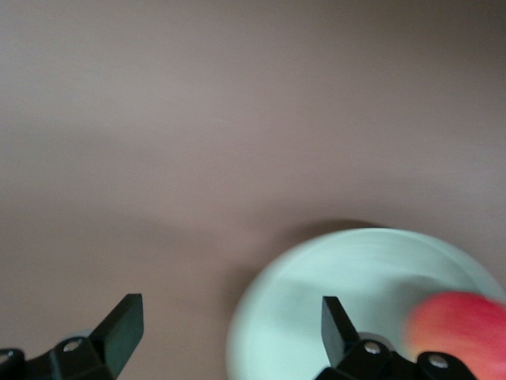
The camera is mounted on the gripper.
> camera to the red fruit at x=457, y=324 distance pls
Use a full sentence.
Relative to the camera, the red fruit at x=457, y=324 sits at a depth of 219 millimetres.
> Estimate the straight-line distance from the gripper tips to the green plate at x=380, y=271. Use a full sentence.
The straight-line distance between the gripper tips and the green plate at x=380, y=271 is 151 millimetres.
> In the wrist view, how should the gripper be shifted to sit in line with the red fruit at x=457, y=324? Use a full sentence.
Relative to where the gripper currently aims, the red fruit at x=457, y=324 lies 158 millimetres right and 43 millimetres down.
